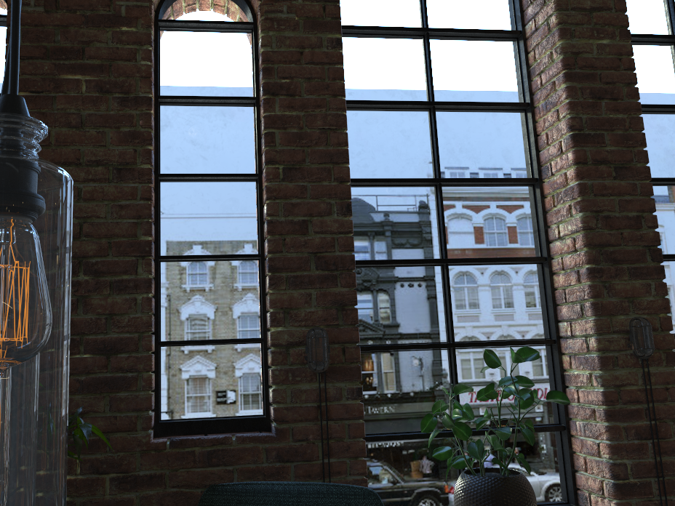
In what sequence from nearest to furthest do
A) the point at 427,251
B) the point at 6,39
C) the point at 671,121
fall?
the point at 6,39 < the point at 427,251 < the point at 671,121

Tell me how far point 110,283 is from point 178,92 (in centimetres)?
81

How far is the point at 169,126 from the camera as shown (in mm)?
2410

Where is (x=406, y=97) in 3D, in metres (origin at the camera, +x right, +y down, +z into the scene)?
(0.30, -0.67, 2.80)

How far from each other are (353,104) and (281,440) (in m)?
1.39

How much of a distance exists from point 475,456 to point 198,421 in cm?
96

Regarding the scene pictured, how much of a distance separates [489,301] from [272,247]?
39.2 inches

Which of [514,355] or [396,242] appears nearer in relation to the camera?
[514,355]

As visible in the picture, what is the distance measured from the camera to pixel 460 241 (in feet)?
9.00

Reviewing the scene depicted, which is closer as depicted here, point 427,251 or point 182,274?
point 182,274

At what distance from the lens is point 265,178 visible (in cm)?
233

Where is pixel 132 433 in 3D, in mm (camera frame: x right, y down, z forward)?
(-676, 599, 2082)

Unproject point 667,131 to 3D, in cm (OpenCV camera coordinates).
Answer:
(149, -55, 305)

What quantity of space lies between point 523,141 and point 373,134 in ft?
2.21

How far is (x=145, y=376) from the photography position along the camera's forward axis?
211cm

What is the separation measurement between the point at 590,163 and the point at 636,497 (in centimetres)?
124

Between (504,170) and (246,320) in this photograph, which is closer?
(246,320)

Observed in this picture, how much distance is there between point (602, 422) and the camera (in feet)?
8.12

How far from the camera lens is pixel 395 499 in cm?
251

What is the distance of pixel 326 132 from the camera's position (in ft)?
7.83

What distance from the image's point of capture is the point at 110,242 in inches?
85.3

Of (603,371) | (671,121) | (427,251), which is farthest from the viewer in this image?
(671,121)

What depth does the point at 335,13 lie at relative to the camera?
2.48 meters
